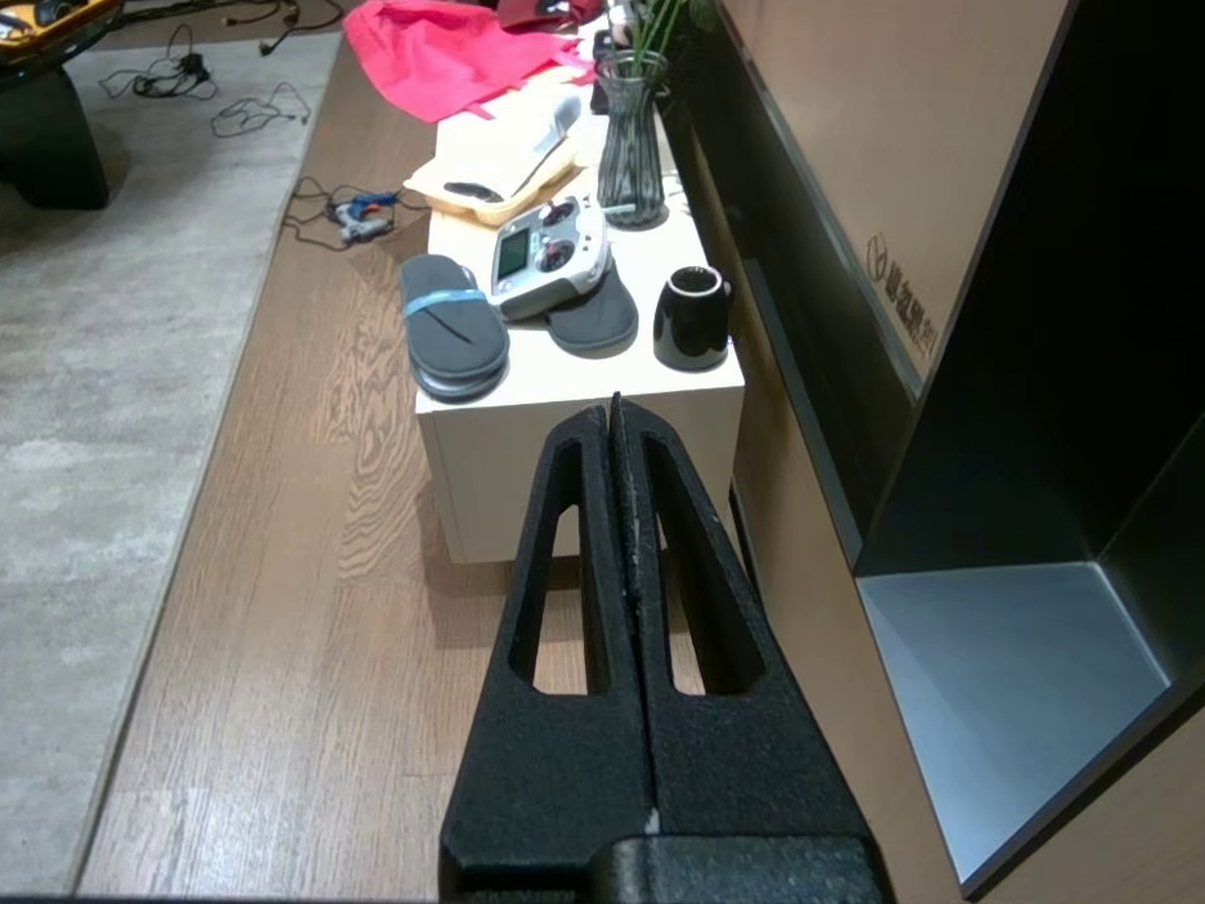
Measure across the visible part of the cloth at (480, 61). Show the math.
True size ~ 36.7 cm
Edges: (359, 61), (553, 61)
Size in the image = 553 - 359 = 194 px
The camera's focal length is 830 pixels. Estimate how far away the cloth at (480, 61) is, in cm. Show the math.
Distance = focal length * true size / size in the image = 830 * 36.7 / 194 = 157.0 cm
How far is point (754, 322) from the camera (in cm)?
108.8
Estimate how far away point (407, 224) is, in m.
1.949
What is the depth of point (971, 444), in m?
0.684
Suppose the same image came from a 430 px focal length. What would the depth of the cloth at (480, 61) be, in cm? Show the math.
Distance = focal length * true size / size in the image = 430 * 36.7 / 194 = 81.3 cm
